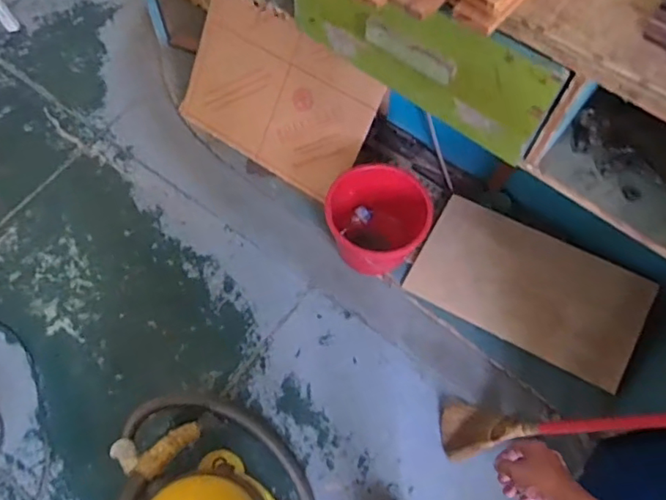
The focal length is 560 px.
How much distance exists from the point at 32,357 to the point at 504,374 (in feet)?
4.216

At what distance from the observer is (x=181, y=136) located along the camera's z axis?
186.1 cm

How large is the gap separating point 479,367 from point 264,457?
2.017ft

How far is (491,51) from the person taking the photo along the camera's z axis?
0.758m

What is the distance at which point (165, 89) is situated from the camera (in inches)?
76.04

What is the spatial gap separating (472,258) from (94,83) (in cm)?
143.2

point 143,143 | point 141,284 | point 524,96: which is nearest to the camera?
point 524,96

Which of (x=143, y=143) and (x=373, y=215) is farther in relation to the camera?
(x=143, y=143)

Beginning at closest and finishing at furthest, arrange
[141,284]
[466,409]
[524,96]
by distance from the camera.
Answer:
1. [524,96]
2. [466,409]
3. [141,284]

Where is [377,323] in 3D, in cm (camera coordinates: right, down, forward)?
(12.7, 21.2, 161.7)

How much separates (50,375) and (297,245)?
0.776 meters

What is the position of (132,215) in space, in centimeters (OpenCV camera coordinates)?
(-63.3, -10.7, 174.9)

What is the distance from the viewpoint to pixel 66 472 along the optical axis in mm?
1440

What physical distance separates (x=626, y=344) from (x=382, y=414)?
656 mm

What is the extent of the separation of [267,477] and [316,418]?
0.196 m

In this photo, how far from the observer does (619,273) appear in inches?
59.66

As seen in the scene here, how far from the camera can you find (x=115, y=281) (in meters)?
1.656

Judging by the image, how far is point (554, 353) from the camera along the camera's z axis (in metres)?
1.519

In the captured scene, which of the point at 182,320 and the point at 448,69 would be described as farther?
the point at 182,320

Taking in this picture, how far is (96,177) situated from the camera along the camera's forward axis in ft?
5.926

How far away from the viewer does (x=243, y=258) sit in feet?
5.568

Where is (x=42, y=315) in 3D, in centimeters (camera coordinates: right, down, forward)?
(-83.7, 18.9, 158.8)

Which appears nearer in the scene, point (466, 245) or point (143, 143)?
point (466, 245)
